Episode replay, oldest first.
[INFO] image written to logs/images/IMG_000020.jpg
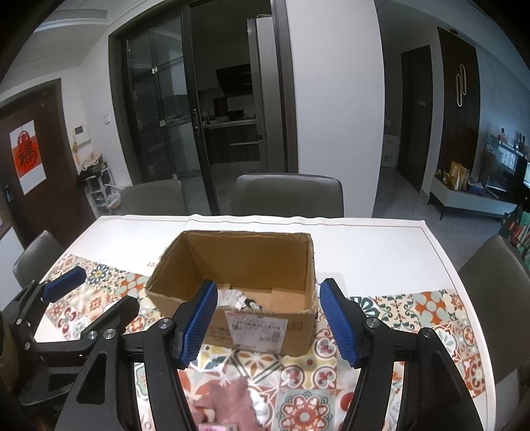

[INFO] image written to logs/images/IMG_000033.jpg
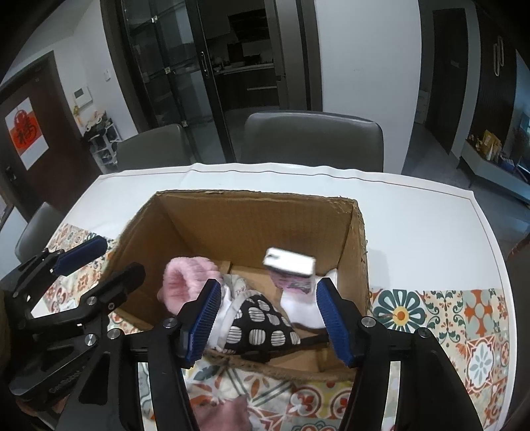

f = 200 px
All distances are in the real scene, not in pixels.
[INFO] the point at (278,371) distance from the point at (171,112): 184.7cm
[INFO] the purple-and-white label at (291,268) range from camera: 19.5cm
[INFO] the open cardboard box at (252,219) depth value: 21.7cm
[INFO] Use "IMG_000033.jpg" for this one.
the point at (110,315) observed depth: 27.4cm
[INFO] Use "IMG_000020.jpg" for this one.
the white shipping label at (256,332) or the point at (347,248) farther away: the point at (347,248)
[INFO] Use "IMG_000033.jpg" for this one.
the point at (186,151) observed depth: 57.5cm
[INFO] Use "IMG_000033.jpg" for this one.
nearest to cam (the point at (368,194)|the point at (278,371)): the point at (278,371)
